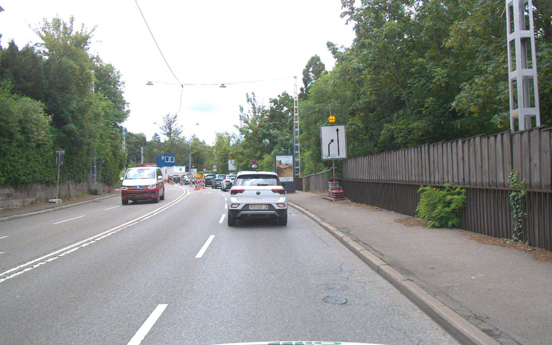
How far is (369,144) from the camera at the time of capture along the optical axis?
84.4 feet

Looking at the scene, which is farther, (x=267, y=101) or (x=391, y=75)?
(x=267, y=101)

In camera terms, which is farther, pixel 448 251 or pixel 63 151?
pixel 63 151

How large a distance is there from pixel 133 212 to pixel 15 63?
1285cm

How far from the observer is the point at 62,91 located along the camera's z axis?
29.2 meters

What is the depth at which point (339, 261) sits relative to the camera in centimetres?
818

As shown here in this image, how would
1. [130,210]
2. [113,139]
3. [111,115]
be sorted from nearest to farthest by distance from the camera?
[130,210] < [111,115] < [113,139]

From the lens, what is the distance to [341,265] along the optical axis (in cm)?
784

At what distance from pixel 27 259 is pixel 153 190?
55.8 feet

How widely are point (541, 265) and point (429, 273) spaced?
1.53 metres

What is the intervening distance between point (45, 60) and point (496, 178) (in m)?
25.6

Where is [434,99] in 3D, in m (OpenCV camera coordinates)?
(5.39, -2.36, 16.28)

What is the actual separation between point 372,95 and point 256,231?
11.8 meters

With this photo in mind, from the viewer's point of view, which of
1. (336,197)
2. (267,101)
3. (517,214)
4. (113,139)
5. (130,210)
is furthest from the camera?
(267,101)

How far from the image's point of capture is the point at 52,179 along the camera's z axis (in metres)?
27.0

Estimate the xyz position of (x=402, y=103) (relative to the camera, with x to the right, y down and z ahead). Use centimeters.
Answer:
(530, -272, 2007)

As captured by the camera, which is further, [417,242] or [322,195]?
[322,195]

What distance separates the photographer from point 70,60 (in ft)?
95.8

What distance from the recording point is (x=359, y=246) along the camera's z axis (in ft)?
29.2

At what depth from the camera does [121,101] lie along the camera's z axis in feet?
143

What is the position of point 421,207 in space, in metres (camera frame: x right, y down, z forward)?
(3.36, 0.86, 11.11)

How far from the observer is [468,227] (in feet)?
33.8

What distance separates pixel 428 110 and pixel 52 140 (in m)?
20.8
